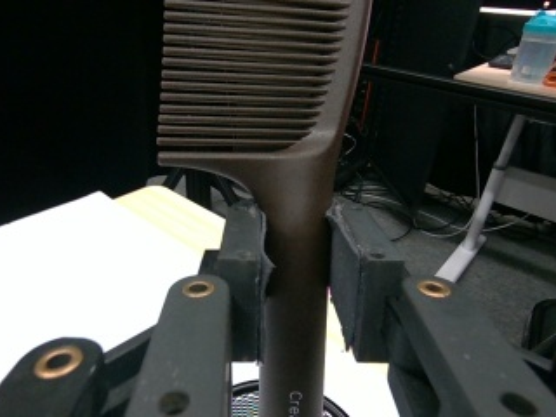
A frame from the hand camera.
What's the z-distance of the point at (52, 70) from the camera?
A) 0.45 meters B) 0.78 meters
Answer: B
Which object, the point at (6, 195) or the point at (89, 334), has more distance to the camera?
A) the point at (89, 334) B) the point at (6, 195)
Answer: B
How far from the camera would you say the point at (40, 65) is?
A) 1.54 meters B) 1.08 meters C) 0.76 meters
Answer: C
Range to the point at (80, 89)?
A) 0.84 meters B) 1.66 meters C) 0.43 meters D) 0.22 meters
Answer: A
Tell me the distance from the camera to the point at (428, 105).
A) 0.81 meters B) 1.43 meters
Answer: B
